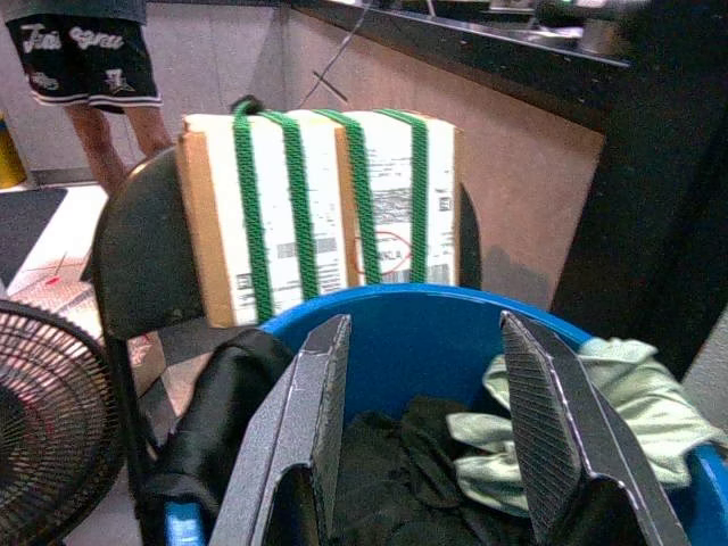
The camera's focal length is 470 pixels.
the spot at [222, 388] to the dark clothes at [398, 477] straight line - 6.1 in
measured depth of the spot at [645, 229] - 14.0 in
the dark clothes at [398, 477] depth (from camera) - 13.7 in
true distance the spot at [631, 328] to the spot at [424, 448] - 7.7 in
